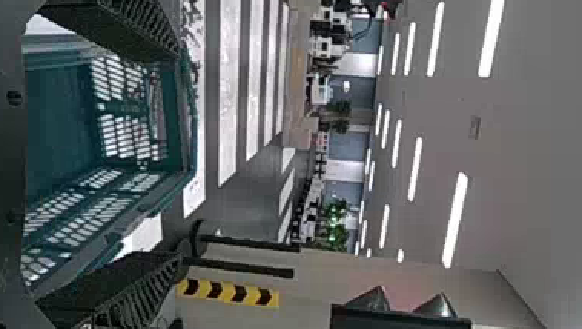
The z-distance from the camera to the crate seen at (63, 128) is 45.1 centimeters.
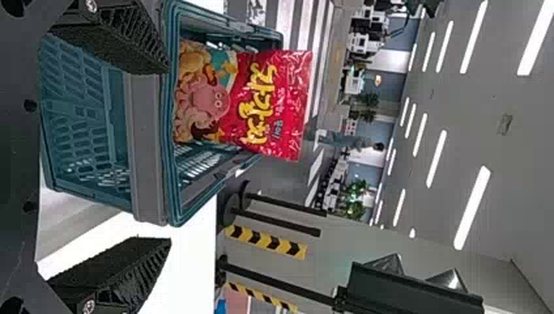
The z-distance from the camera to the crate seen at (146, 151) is 24.3 centimeters.
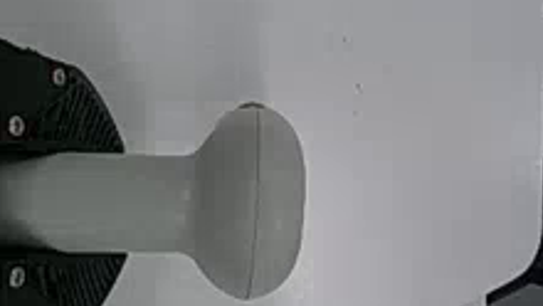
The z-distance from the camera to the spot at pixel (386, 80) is 34.5 centimeters.
